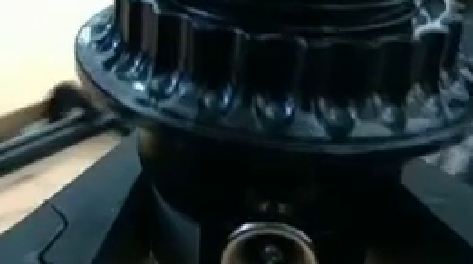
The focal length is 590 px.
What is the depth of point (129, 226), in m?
0.075
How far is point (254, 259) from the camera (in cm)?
7.5
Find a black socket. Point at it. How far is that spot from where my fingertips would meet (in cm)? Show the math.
Where the fingertips would meet: pixel (253, 154), depth ≈ 11.0 cm
Black socket: pixel (289, 31), depth ≈ 6.5 cm
Forward = object depth - fingertip depth = 6.5 - 11.0 = -4.5 cm
Right of the fingertips ≈ 0.0 cm
Down from the fingertips ≈ -2.1 cm
Total distance = √(forward² + right² + down²) = √((-4.5)² + 0.0² + (-2.1)²) = 5.0 cm
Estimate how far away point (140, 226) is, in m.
0.081
